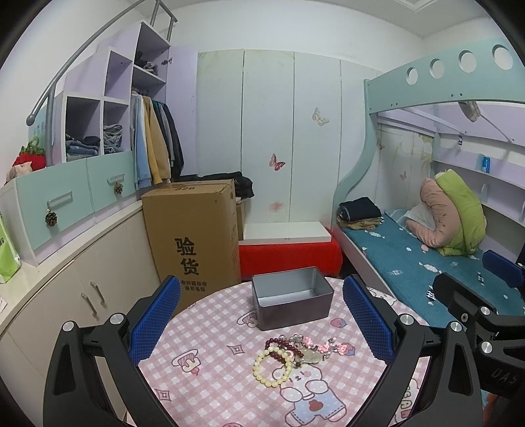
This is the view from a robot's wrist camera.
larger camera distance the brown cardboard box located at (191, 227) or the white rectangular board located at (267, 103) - the white rectangular board
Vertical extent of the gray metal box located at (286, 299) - 0.067 metres
